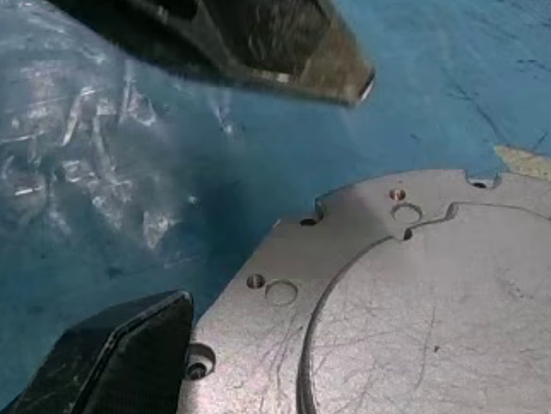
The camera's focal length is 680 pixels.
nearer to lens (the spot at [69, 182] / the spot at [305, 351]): spot at [305, 351]
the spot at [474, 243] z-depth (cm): 10.3
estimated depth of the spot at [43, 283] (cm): 15.6
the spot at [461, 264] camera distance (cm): 10.0
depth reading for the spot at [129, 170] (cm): 17.9
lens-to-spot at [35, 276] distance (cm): 15.7
